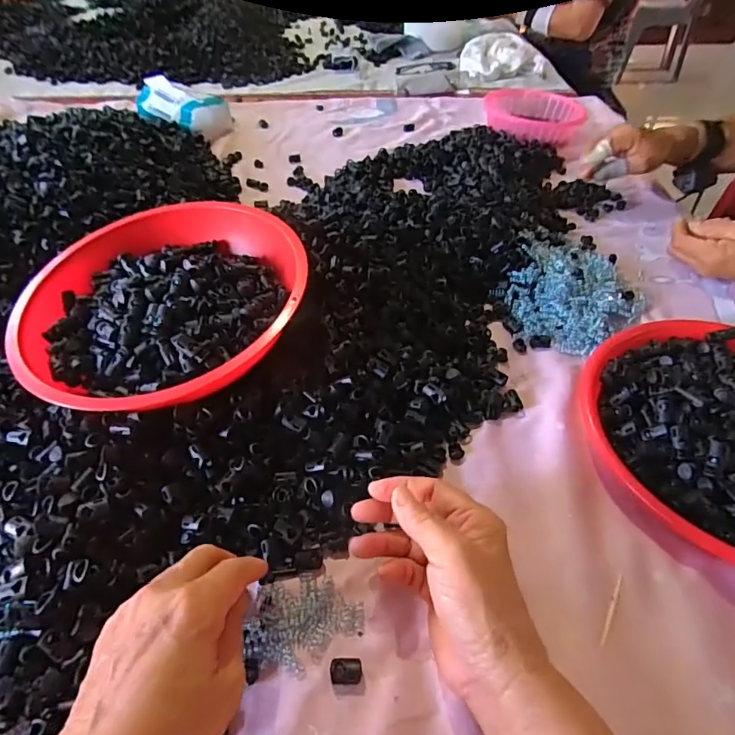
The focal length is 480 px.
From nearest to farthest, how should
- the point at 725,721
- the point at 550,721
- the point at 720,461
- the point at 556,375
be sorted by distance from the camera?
the point at 550,721, the point at 725,721, the point at 720,461, the point at 556,375

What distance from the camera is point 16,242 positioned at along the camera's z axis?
1.557ft

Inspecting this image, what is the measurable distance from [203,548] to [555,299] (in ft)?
1.36

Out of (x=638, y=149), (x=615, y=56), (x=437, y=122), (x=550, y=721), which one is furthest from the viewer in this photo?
(x=615, y=56)

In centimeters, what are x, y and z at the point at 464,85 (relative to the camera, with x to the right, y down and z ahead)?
(20.5, -59.7, 101.6)

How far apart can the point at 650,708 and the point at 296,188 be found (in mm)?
704

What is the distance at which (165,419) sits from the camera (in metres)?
0.36

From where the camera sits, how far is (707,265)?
539 mm

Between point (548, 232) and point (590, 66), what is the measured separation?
1.06 m

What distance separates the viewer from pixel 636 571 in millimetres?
339

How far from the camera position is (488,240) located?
553 millimetres

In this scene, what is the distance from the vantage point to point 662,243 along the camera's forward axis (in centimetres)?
62.0

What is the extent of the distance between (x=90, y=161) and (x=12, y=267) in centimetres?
18.7

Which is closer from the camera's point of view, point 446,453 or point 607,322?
point 446,453

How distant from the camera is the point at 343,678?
29.7cm

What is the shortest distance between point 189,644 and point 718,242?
63.1 cm

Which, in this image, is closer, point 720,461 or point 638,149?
point 720,461

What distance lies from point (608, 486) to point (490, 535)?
15.6cm

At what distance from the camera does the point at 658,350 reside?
45.7 centimetres

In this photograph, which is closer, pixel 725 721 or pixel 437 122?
pixel 725 721

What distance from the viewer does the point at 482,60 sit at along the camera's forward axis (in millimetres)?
1080

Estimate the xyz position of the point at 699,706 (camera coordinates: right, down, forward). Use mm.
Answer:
(197, 201, 285)

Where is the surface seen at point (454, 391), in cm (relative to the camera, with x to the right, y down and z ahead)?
(7.7, 2.1, 42.1)
